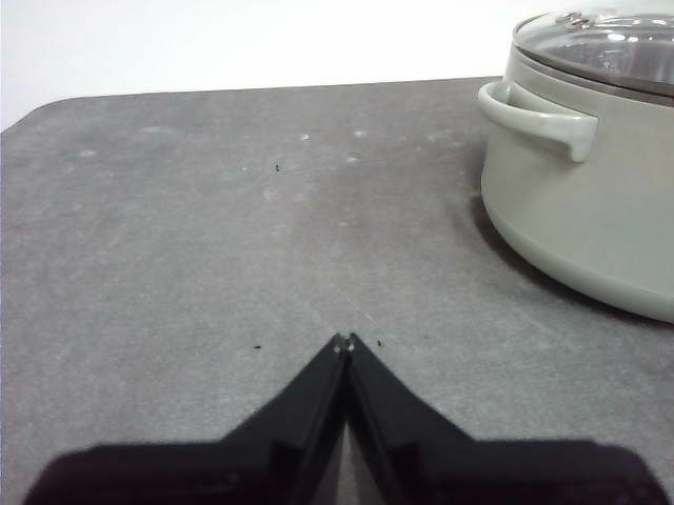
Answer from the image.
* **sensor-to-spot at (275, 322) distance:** 299 millimetres
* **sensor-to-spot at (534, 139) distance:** 271 millimetres
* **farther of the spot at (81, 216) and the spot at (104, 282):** the spot at (81, 216)
